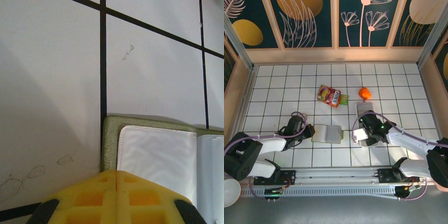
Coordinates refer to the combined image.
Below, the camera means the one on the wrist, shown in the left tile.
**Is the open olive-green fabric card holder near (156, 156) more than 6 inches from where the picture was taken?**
no

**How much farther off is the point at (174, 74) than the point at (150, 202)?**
2.4 inches

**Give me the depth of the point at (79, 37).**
3.7 inches

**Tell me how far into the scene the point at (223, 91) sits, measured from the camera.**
6.7 inches

